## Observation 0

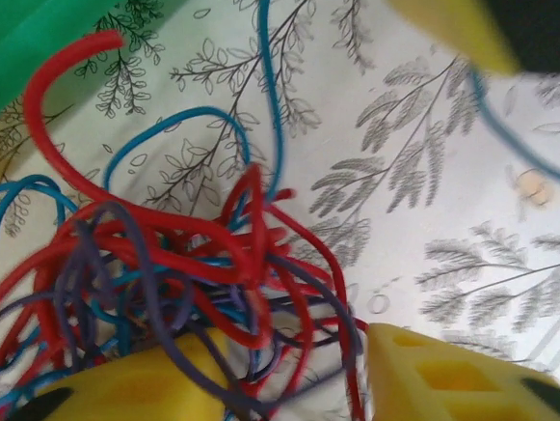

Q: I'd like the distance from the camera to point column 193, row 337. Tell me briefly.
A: Somewhere near 8.6 cm.
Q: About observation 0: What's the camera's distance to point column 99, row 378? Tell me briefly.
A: I'd estimate 6.9 cm.
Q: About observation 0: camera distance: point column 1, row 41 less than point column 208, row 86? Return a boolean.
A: true
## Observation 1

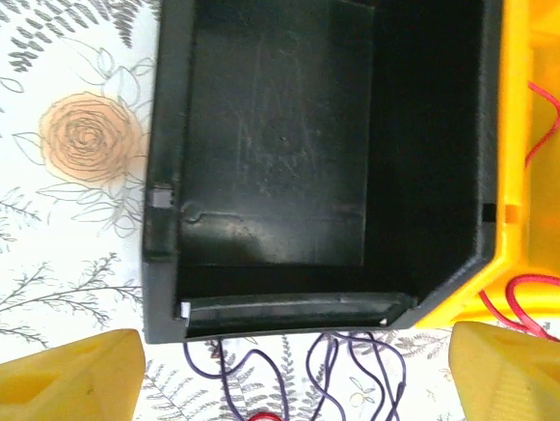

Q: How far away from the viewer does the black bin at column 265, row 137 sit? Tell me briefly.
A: Approximately 18.6 cm.
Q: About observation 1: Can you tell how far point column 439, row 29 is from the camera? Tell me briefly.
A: The depth is 15.4 cm.
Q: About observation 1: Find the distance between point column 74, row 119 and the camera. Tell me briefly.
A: 16.3 cm.
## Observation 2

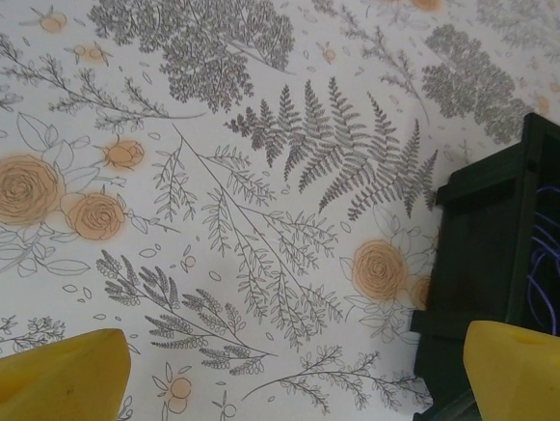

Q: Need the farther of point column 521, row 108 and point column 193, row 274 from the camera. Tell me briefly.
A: Point column 521, row 108 sits farther back.
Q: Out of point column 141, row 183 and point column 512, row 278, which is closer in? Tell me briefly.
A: Looks like point column 512, row 278.
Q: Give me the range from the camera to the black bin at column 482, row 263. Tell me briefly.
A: I'd estimate 20.9 cm.
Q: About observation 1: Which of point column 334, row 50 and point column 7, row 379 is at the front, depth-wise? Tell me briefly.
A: The closer one is point column 7, row 379.
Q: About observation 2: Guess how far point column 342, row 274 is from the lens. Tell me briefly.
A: Depth: 24.0 cm.
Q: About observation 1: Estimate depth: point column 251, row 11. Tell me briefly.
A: Its depth is about 18.4 cm.
